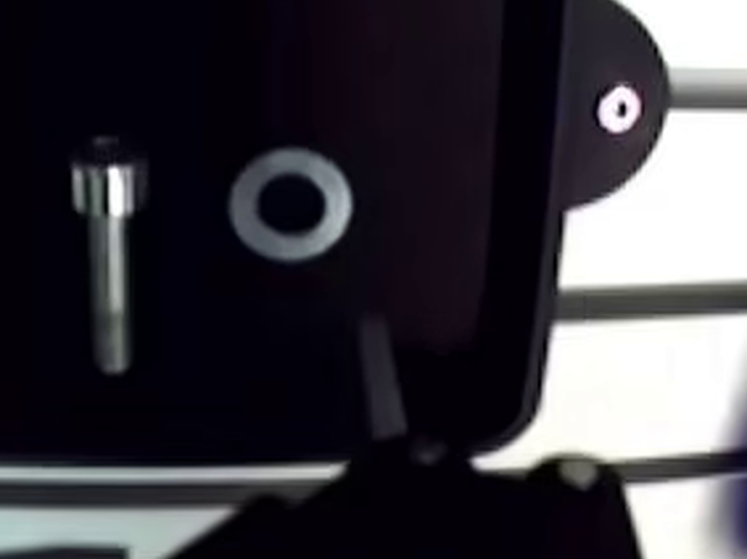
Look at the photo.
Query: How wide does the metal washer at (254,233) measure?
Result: Roughly 2.3cm.
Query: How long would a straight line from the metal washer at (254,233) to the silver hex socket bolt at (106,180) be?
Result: Estimated: 3.2cm.
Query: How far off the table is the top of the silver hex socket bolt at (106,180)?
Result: It reaches 1.6cm.
